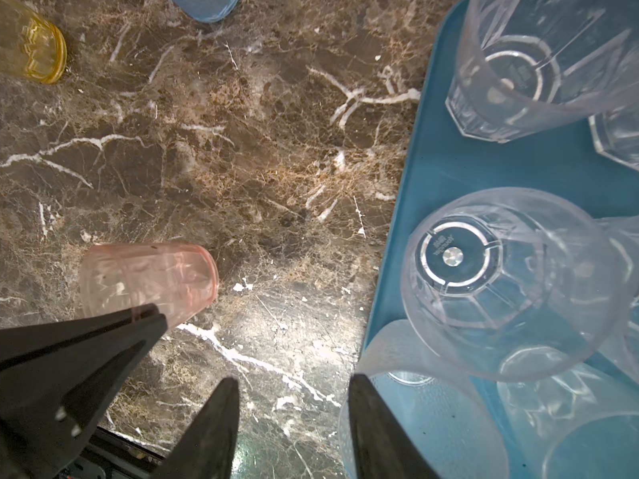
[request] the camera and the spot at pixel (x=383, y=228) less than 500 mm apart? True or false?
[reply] true
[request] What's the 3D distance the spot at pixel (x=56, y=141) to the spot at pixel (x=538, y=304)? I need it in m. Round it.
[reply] 0.47
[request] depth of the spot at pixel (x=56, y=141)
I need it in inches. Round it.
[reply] 11
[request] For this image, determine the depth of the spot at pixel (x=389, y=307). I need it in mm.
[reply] 231
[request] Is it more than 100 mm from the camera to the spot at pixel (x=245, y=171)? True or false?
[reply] true
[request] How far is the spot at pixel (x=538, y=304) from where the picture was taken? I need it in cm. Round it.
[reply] 16
